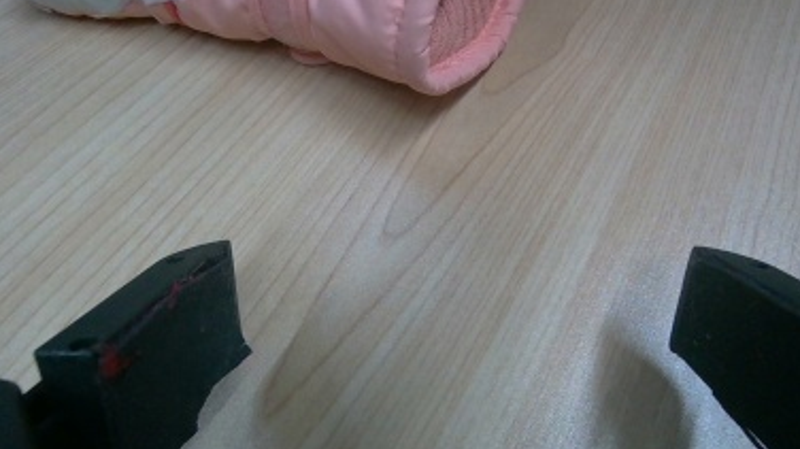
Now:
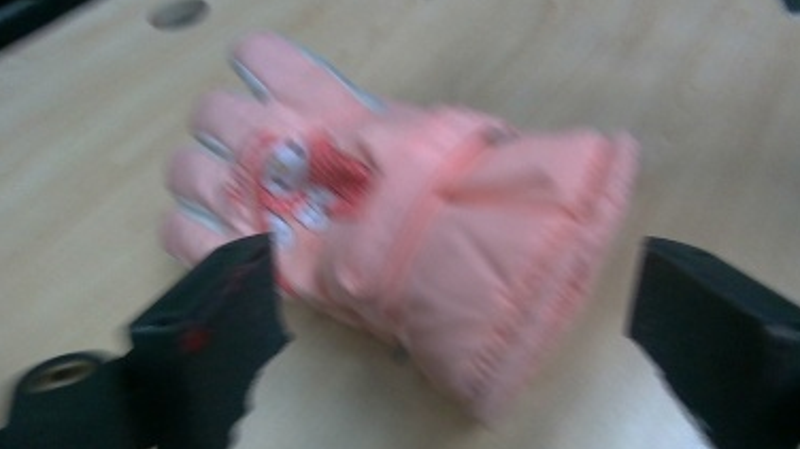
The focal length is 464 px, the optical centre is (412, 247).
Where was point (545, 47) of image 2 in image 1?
out of view
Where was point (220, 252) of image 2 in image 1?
on the gripper
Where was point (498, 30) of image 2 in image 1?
out of view
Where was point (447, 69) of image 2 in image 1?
out of view
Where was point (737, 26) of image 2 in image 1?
out of view
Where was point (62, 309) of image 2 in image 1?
out of view
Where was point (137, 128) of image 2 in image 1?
out of view
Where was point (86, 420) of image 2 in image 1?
on the gripper
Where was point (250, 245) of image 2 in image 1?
on the gripper
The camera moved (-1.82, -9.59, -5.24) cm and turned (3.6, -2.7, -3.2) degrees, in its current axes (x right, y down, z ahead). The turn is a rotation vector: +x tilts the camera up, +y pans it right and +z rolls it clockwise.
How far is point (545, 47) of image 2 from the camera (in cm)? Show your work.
Same point in image 1: out of view, so can't triangulate
Depth ≈ 32.7 cm
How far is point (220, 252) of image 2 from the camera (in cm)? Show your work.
Same point in image 1: it moves with the camera, so can't triangulate
Depth ≈ 9.1 cm
